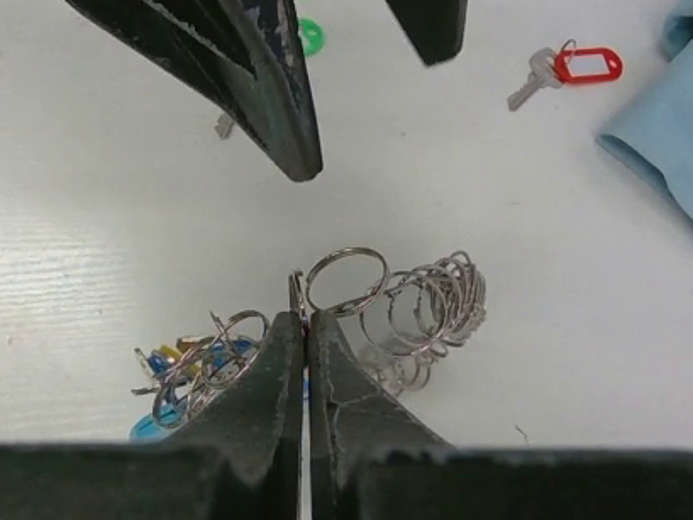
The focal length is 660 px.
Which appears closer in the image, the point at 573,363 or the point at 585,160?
the point at 573,363

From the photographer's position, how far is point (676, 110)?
370 mm

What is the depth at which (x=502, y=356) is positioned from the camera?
0.338m

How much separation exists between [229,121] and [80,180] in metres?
0.079

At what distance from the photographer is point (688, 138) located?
370mm

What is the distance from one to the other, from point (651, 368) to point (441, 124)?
0.564ft

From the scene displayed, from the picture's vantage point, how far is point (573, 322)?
1.158 ft

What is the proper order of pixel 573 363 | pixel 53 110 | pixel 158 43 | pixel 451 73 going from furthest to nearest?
pixel 451 73 > pixel 573 363 > pixel 53 110 > pixel 158 43

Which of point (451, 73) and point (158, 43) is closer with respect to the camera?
point (158, 43)

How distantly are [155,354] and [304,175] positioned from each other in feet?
0.521

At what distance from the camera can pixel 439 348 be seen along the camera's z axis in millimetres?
329

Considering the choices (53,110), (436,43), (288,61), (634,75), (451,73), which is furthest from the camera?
(634,75)

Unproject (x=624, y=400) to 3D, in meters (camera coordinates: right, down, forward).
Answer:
(0.143, 0.072, 0.347)

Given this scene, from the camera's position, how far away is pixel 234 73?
0.152m

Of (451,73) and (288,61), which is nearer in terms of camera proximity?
(288,61)

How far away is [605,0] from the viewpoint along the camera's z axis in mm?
427

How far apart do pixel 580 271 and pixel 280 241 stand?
0.164 metres

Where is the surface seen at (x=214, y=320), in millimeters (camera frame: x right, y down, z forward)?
(-62, 28, 307)

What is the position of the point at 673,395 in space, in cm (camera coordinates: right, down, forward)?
(17.2, 7.1, 35.5)

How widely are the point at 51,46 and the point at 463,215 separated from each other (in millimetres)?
231

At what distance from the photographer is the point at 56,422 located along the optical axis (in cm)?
28.0

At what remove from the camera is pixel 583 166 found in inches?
15.13

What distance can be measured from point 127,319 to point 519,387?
193 mm
